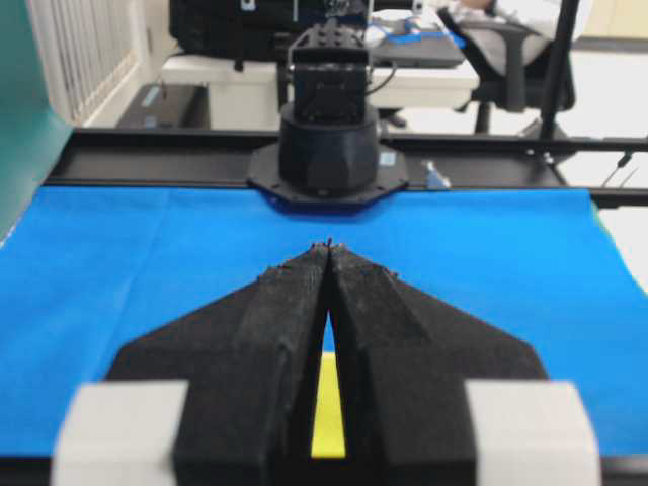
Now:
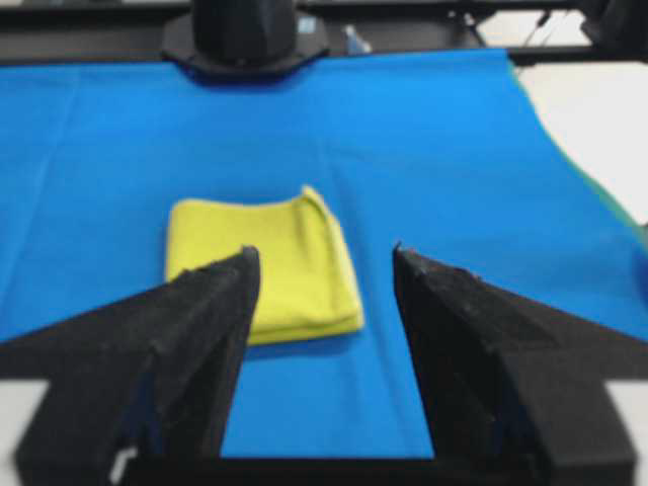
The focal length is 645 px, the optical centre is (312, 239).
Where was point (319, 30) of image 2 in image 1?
[399, 164]
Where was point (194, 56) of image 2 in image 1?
[278, 184]
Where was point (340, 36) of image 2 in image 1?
[420, 171]
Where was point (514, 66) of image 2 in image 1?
[597, 207]
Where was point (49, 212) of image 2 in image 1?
[128, 330]
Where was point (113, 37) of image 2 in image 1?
[202, 163]
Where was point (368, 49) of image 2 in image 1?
[447, 184]
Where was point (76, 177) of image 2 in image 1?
[157, 297]
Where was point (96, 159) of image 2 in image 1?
[178, 280]
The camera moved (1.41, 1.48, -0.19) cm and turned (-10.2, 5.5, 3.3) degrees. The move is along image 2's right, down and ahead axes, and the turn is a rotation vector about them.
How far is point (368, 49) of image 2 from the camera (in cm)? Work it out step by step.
Match in image 1: (447, 184)
Lens distortion: small
With the camera's turn undone = (447, 184) rotated by (10.2, -5.5, -3.3) degrees = (380, 61)
Shift in x = 380 - 368 = 12 px
Pixels from centre = 380 - 312 = 68 px
Depth = (focal length * move right - pixels from centre * move ahead) / shift = (645 * 1.41 - 68 * (-0.19)) / 12 = (909.45 - (-12.92)) / 12 = 922.37 / 12 = 76.9 cm
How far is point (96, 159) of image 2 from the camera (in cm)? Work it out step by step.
Match in image 1: (178, 280)
Lens distortion: small
With the camera's turn undone = (178, 280) rotated by (10.2, -5.5, -3.3) degrees = (110, 174)
Shift in y = 174 - 159 = 15 px
Pixels from centre = 174 - 239 = -65 px
Depth = (focal length * move down - pixels from centre * move ahead) / shift = (645 * 1.48 - (-65) * (-0.19)) / 15 = (954.6 - 12.35) / 15 = 942.25 / 15 = 62.8 cm
